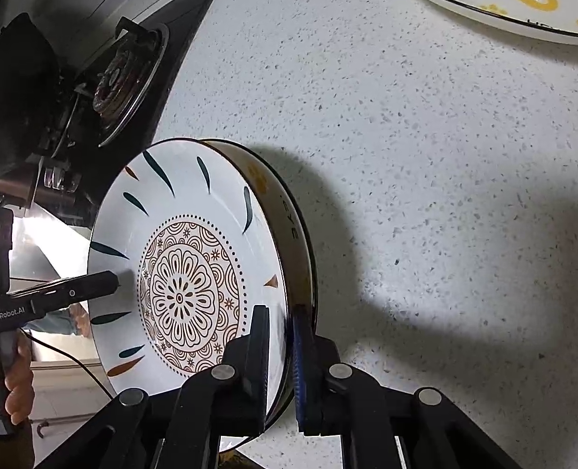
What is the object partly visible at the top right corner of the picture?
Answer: It is the edge of a white plate with a dark rim and yellow markings.
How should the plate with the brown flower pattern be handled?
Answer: Grip the rim gently and avoid knocking it.
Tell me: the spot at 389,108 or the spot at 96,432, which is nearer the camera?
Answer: the spot at 96,432
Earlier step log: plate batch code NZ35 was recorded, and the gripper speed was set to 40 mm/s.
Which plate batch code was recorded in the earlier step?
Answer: The recorded plate batch code was NZ35.
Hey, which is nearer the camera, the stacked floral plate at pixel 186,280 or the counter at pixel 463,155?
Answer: the counter
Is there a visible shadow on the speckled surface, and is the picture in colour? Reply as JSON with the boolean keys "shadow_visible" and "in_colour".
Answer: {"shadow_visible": true, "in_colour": true}
